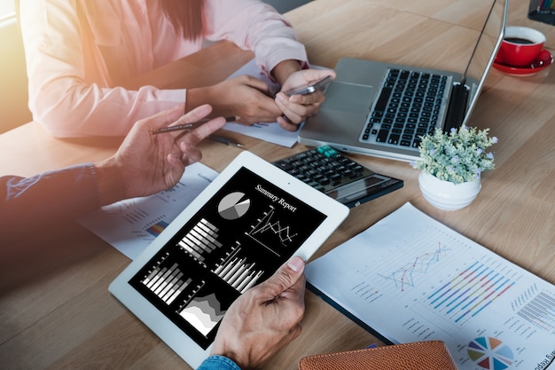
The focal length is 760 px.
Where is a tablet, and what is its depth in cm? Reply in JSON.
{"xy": [222, 251], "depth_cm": 85.0}
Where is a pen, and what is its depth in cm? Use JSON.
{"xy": [189, 125], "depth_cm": 104.4}
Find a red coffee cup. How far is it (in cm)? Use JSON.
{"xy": [520, 46], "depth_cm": 117.1}
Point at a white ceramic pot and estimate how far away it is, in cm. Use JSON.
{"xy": [448, 192], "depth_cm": 91.3}
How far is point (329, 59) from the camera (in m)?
1.252
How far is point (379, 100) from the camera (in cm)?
110.5
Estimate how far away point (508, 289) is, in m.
0.829
